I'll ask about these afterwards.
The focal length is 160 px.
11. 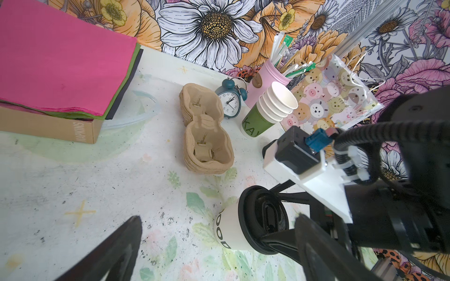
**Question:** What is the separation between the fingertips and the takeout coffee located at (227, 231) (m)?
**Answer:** 0.188

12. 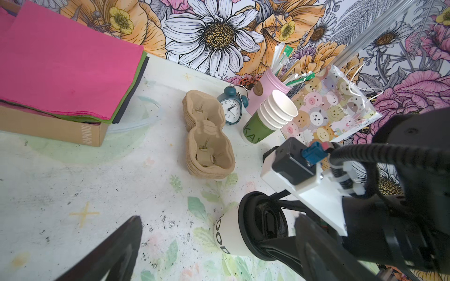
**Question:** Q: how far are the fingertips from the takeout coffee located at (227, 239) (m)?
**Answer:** 0.199

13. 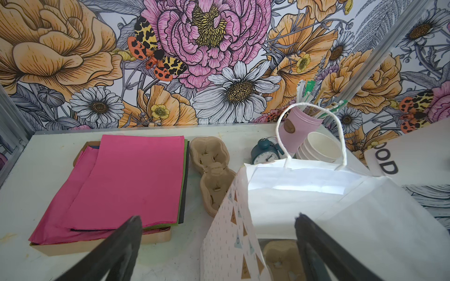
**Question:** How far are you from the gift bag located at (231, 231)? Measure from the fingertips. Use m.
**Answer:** 0.087

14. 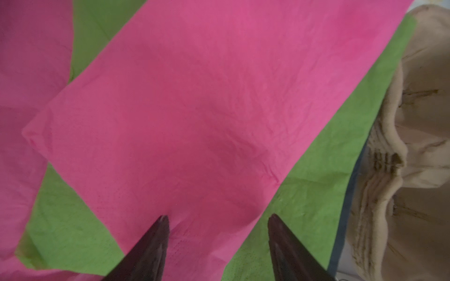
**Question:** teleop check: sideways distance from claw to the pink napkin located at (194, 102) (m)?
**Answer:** 0.014 left

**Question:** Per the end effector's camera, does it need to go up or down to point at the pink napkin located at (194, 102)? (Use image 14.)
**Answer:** up

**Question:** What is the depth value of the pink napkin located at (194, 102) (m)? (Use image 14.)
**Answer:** 0.097

